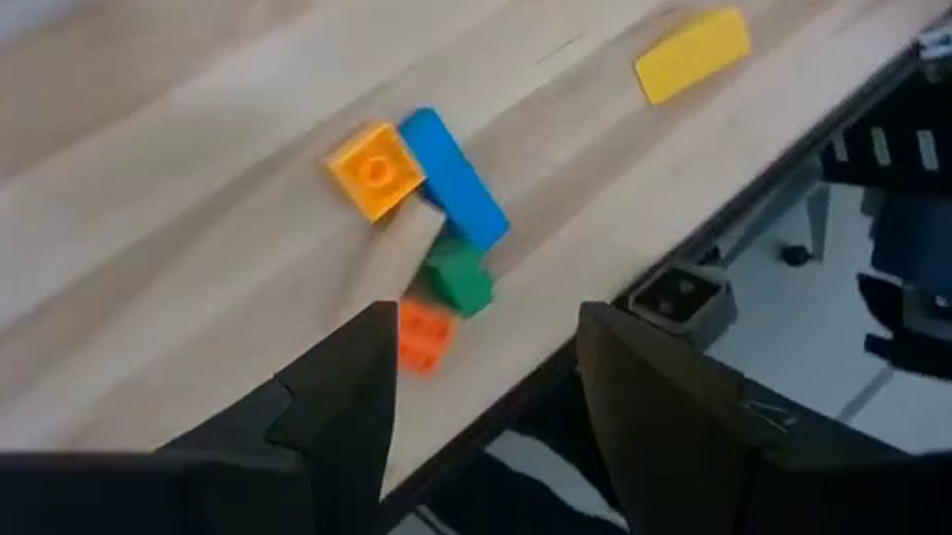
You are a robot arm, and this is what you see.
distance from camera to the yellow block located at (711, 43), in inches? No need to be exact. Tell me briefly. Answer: Maybe 14 inches.
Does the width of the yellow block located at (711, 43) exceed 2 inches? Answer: no
